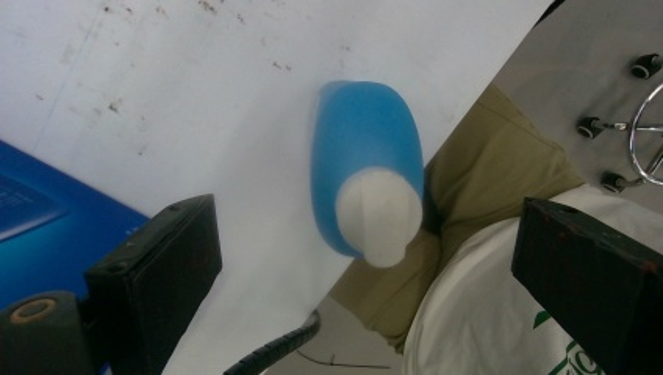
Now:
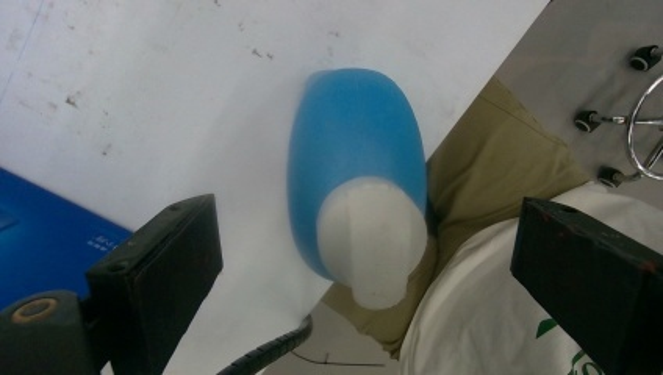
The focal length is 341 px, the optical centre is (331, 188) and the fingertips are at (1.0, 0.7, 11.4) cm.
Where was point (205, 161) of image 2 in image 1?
[230, 160]
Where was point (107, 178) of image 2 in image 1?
[142, 176]
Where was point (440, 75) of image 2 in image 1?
[440, 84]
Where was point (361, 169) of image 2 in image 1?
[371, 160]
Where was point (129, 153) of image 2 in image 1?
[161, 154]
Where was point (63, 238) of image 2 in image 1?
[105, 227]
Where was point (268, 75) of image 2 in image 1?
[286, 85]
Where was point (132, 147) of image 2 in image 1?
[164, 148]
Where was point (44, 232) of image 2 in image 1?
[90, 221]
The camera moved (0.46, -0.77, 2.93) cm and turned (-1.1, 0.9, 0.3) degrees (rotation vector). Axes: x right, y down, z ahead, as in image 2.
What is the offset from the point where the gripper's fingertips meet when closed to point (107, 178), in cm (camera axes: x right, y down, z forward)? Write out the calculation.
Same point in image 1: (142, 176)
Lens distortion: small
Without the rotation = (142, 176) rotated by (1.1, -0.9, -0.3) degrees = (135, 170)
Shift in x = 135 − 107 = 28 px
Pixels from centre = 135 − 331 = -196 px
Depth = (focal length × move right − pixels from centre × move ahead) ÷ shift = (341 × 0.46 − (-196) × 2.93) ÷ 28 = (156.86 − (-574.28)) ÷ 28 = 731.14 ÷ 28 = 26.1 cm
Right of the camera ≈ -17.4 cm
Down from the camera ≈ -0.7 cm
Offset = (right, down, depth) − fingertips = (-17.4, -0.7, 26.1) − (1.0, 0.7, 11.4) = (-18.4, -1.4, 14.7) cm
Would closing now pinch that exact spot? no
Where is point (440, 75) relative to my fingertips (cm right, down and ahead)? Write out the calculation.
Same point in image 1: (440, 84)
Lens distortion: small
Without the rotation = (440, 84) rotated by (1.1, -0.9, -0.3) degrees = (434, 77)
Shift in x = 434 − 440 = -6 px, too small to triangulate
Depth ≈ 26.4 cm
Right of the camera = (x − centre x) × depth ÷ focal length = (440 − 331) × 26.4 ÷ 341 = 8.4 cm
Down from the camera = (y − centre y) × depth ÷ focal length = (75 − 188) × 26.4 ÷ 341 = -8.7 cm
Offset = (right, down, depth) − fingertips = (8.4, -8.7, 26.4) − (1.0, 0.7, 11.4) = (7.4, -9.4, 15.0) cm
Would closing now pinch that exact spot? no
